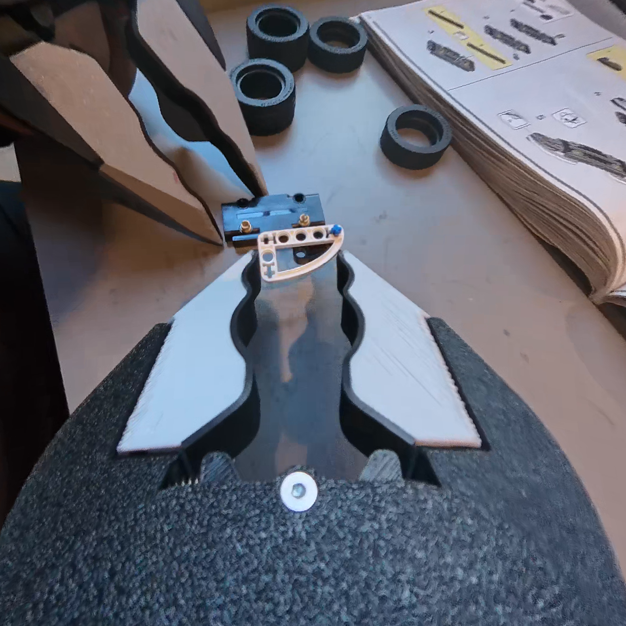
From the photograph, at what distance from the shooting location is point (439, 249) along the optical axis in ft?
0.613

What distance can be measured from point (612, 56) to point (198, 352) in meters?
0.363

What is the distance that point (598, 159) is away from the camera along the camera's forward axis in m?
0.180

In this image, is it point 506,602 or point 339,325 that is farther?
point 339,325

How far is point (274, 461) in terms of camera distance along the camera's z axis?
0.147m

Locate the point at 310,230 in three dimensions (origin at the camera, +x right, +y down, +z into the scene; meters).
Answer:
(-0.002, -0.039, 0.144)

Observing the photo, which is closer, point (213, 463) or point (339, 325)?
point (213, 463)

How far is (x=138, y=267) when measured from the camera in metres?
0.166

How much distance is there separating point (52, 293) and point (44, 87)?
0.095m

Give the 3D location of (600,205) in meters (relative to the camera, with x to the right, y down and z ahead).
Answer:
(0.146, -0.056, 0.164)

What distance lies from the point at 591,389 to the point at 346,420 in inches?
6.38

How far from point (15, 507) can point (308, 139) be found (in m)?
0.213

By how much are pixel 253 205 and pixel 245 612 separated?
167 millimetres

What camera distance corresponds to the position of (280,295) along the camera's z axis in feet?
0.557

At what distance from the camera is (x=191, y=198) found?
0.477 ft

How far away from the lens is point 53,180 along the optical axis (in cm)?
17.5

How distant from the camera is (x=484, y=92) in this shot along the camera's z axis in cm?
20.4

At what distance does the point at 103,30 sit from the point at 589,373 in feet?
0.946

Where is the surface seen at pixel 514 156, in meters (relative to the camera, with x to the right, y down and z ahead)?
(0.115, -0.091, 0.180)

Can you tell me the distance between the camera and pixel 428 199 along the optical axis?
0.197 metres
